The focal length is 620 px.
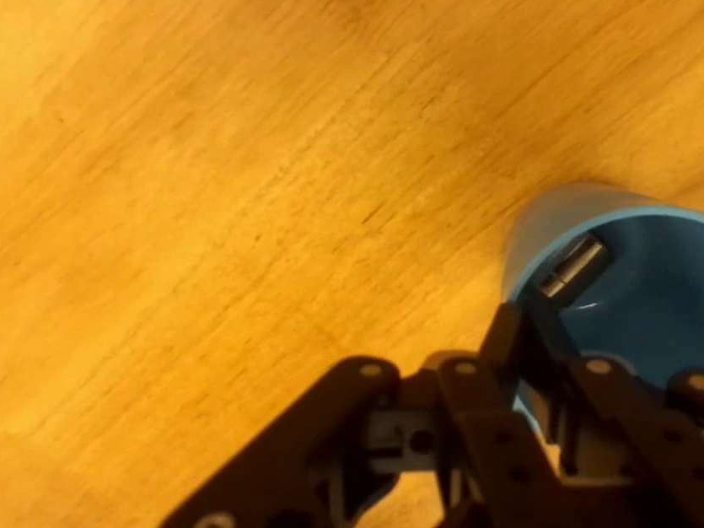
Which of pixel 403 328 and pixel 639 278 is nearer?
pixel 639 278

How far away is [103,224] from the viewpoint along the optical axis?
27.0 centimetres

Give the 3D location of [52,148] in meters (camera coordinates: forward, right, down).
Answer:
(0.262, -0.119, -0.046)

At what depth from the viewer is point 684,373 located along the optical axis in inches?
4.74

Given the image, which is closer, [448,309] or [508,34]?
[508,34]

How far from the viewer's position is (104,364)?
0.967 ft

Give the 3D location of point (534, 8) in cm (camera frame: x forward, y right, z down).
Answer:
(21.8, 6.5, -9.2)

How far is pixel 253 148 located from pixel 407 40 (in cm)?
7.3

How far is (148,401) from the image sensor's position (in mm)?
298

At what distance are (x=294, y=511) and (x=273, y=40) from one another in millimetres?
190

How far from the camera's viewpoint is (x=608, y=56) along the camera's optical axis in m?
0.220

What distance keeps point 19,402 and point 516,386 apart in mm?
270

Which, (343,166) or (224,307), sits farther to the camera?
(224,307)

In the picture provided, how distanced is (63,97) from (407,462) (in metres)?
0.209

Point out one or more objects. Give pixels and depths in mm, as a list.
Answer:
- blue cup (698, 299): 204 mm

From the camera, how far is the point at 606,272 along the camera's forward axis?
9.63 inches

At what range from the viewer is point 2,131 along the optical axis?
262 millimetres

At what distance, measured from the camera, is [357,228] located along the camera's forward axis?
25.6 centimetres
